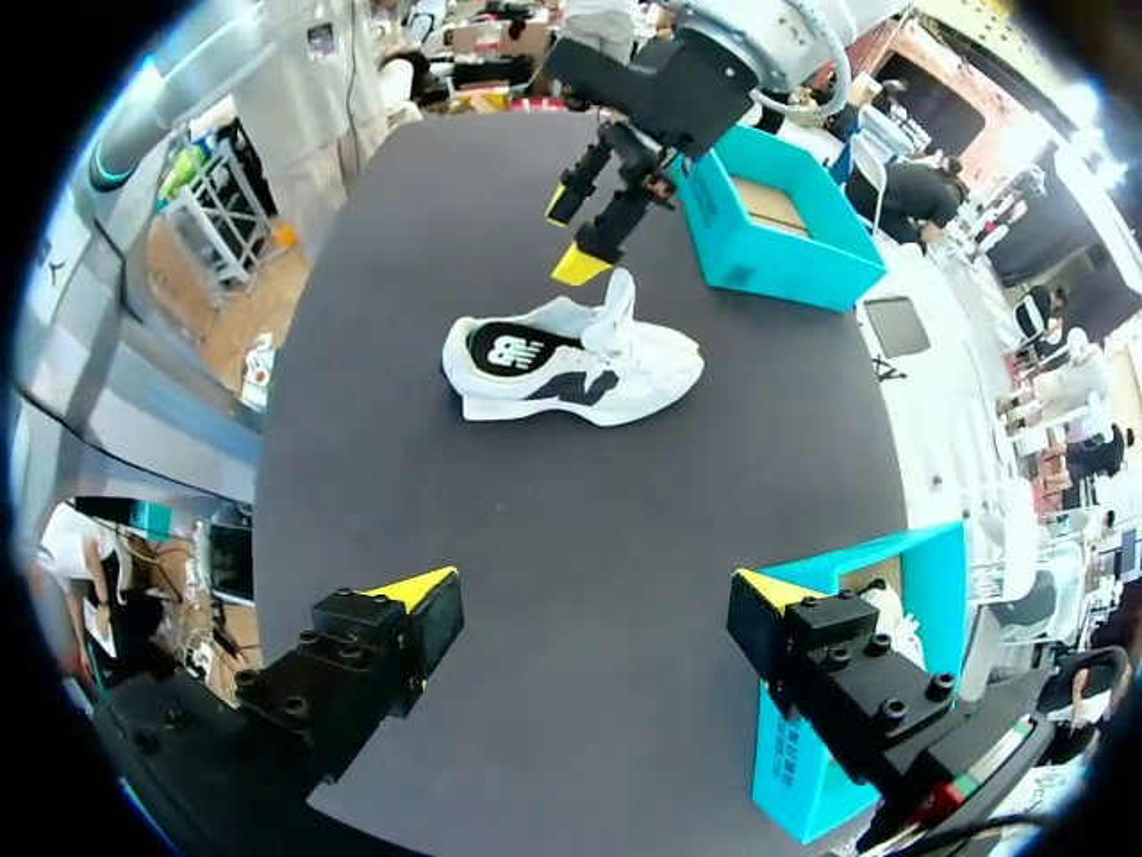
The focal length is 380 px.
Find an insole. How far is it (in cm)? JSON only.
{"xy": [505, 349], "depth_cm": 35.9}
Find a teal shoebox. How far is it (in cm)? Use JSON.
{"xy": [823, 263], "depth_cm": 44.6}
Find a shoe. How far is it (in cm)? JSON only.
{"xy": [604, 366], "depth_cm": 36.9}
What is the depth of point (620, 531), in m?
0.402
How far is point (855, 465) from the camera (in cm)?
47.5
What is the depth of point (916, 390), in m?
1.630
